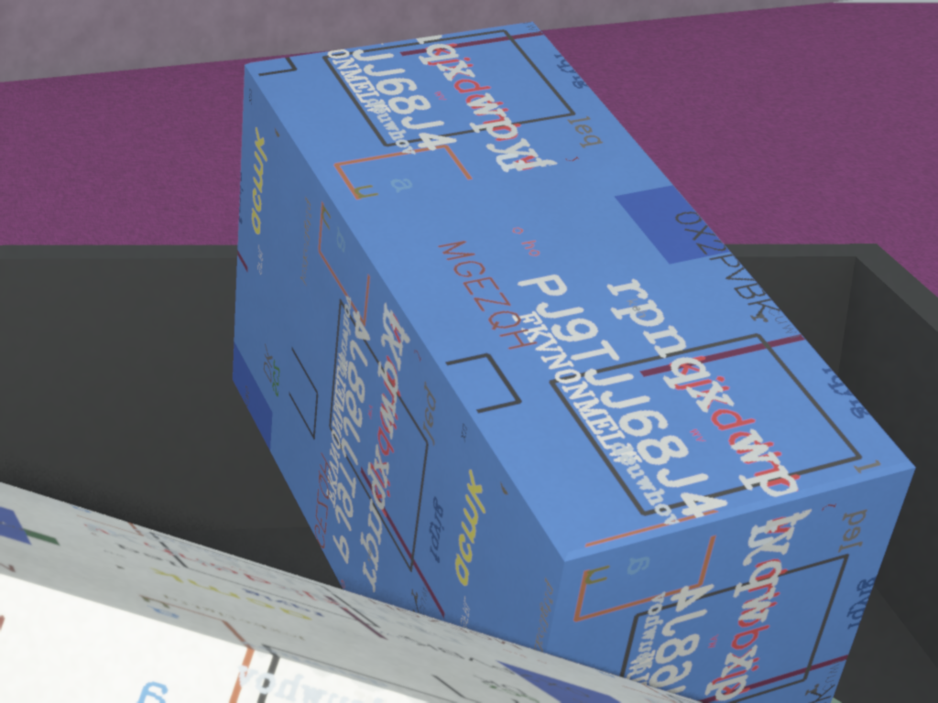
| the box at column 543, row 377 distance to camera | 283 millimeters. |
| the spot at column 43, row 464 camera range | 463 millimeters. |
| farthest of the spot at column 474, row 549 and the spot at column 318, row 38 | The spot at column 318, row 38. |
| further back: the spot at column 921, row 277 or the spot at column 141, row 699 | The spot at column 921, row 277. |
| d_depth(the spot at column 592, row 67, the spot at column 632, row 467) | 4097 millimeters. |
